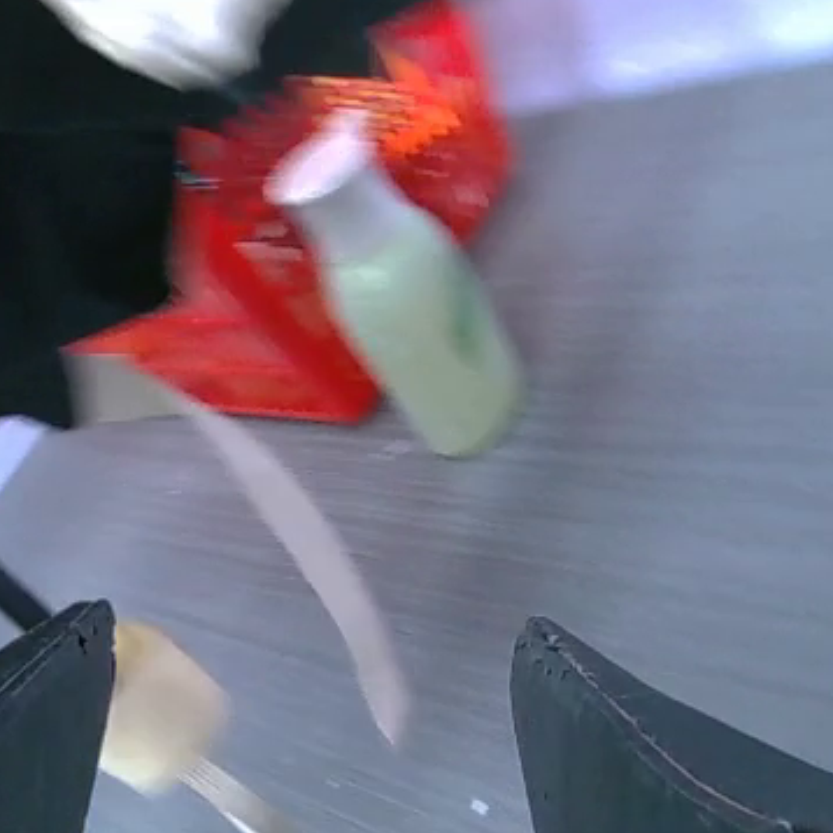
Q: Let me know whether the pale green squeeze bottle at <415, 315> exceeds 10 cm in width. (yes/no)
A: no
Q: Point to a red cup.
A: not found
